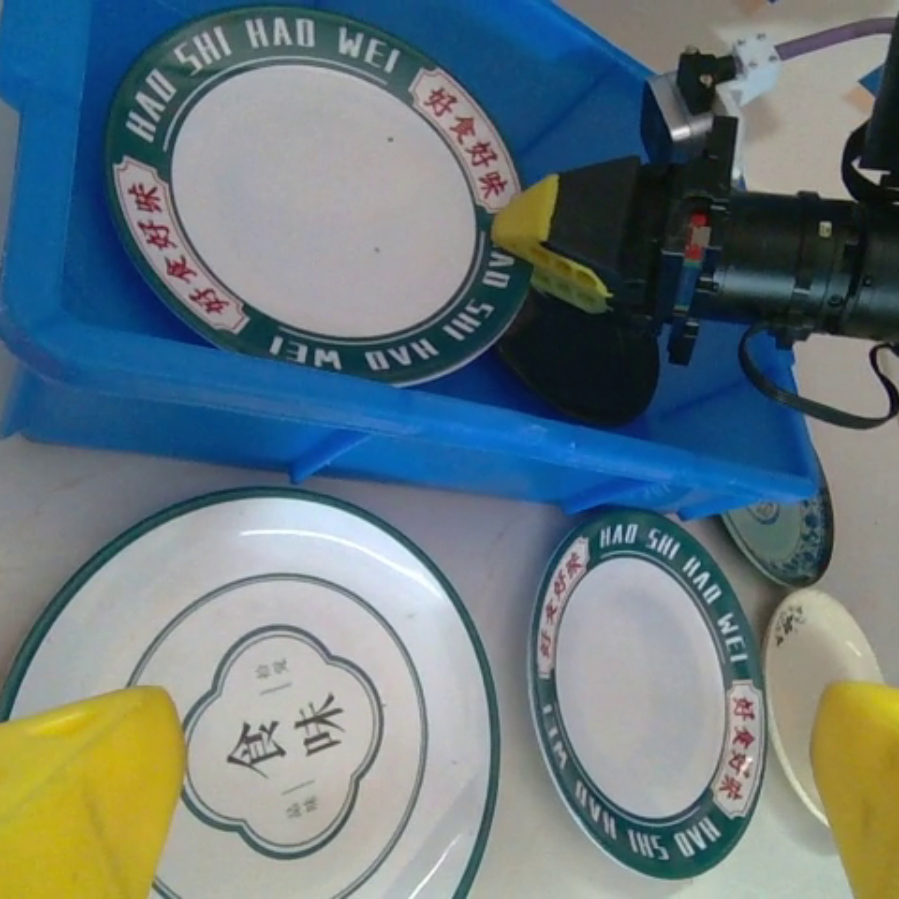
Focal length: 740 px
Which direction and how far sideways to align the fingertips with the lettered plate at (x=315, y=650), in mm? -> 67 millimetres left
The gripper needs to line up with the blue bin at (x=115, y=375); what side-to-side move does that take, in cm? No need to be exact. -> 9 centimetres left
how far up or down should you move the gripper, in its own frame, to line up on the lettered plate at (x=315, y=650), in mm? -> 118 millimetres down
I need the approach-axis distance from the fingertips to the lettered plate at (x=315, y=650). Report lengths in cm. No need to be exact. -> 15 centimetres
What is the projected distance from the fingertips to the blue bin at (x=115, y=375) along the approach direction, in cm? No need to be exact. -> 10 centimetres
